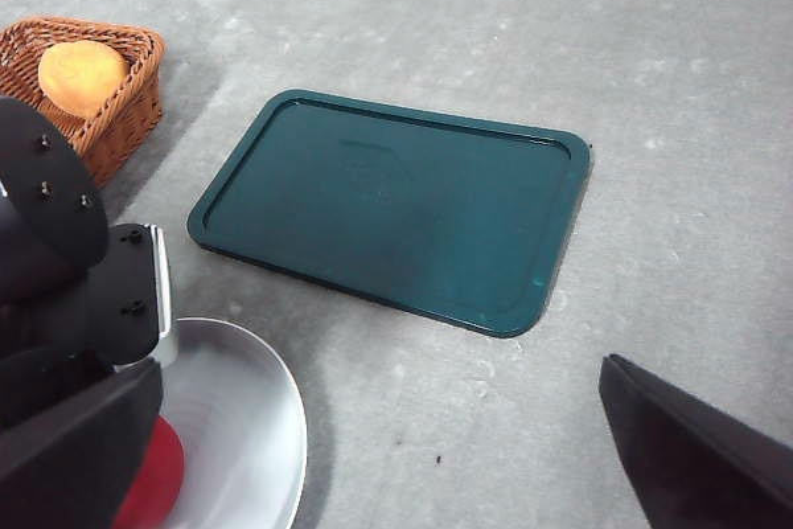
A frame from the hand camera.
Estimate the left/right move needed to align the gripper with the dark green tray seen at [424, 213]. (Unit: centimeters)
right: 3.0

Along the approach direction, how far is the dark green tray past the fingertips, in centimeters?
28.6

